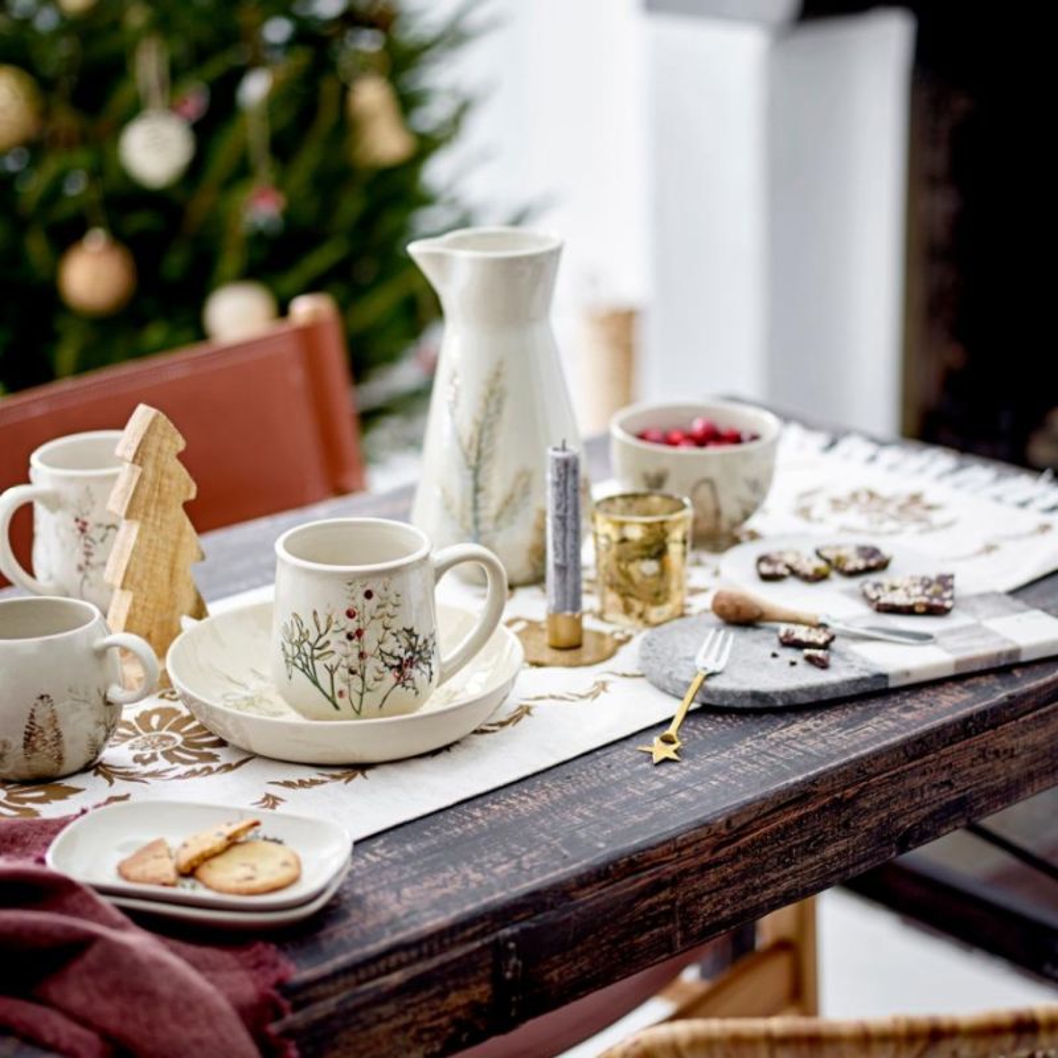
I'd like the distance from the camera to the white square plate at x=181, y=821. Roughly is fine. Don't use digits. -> One hundred thirty centimetres
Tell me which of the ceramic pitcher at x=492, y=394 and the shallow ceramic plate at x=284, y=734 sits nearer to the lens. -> The shallow ceramic plate
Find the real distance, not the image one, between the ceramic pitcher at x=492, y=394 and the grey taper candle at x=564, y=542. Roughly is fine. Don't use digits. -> Thirteen centimetres
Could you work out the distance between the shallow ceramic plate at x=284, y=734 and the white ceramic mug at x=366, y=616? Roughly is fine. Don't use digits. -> Eight centimetres
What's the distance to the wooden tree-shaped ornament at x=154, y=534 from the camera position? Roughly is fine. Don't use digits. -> One hundred forty-nine centimetres
